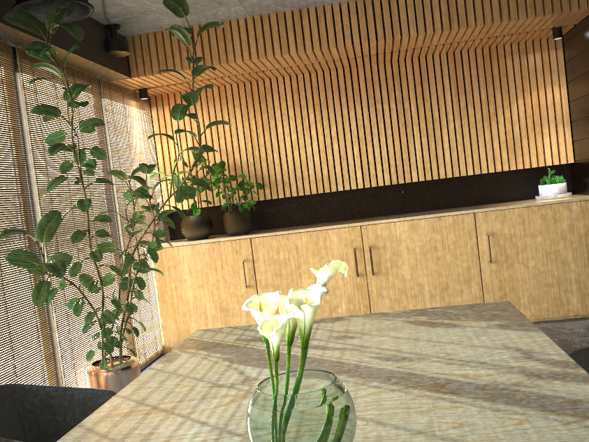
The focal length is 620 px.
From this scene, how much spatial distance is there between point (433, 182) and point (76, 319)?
4312mm

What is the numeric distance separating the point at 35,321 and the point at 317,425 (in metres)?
3.78

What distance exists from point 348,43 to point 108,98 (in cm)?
254

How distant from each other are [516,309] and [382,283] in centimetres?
357

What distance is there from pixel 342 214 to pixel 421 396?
5.53 metres

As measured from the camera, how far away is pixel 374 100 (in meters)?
7.46

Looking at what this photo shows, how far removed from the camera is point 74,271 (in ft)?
16.1

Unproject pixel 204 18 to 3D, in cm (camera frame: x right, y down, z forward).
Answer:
(-89, -200, 615)

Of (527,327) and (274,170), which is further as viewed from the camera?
(274,170)

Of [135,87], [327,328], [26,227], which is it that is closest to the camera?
[327,328]

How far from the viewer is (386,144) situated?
24.5 ft

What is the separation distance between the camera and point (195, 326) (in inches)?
279

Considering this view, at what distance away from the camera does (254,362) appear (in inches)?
111

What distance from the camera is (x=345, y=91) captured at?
7501 mm

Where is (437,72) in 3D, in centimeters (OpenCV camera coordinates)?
(166, -172, 714)

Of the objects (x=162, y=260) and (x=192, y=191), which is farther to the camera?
(x=162, y=260)

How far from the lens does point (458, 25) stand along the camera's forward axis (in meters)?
6.08

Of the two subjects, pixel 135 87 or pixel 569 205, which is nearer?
pixel 569 205

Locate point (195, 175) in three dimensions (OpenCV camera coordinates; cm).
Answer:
(-117, -53, 737)

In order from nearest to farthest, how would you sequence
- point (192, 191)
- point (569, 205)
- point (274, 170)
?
point (192, 191) → point (569, 205) → point (274, 170)

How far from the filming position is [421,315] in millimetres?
3360

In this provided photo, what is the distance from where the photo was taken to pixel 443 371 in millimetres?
2346

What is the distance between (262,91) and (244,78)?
1.07 feet
